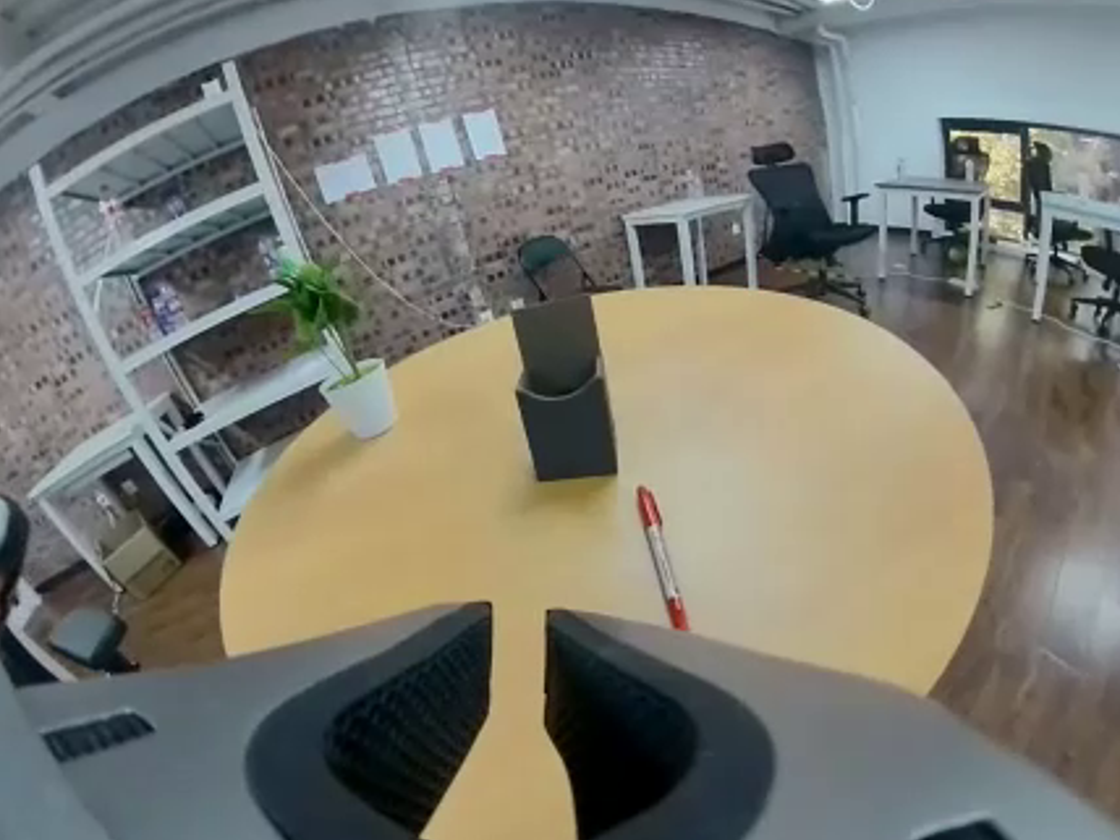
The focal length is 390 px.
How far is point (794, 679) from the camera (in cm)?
6.3
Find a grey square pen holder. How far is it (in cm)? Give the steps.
Position in the image: (571, 433)
Edge pixels: (527, 429), (610, 415)
Size in pixels = sqrt((610 - 527)**2 + (429 - 415)**2) = 84 px
Physical size ~ 7.7 cm
Depth = focal length * physical size / size in pixels = 390 * 7.7 / 84 = 35.8 cm
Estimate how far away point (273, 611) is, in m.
0.321
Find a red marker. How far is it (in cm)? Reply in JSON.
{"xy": [647, 503], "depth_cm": 32.0}
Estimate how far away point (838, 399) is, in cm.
36.4
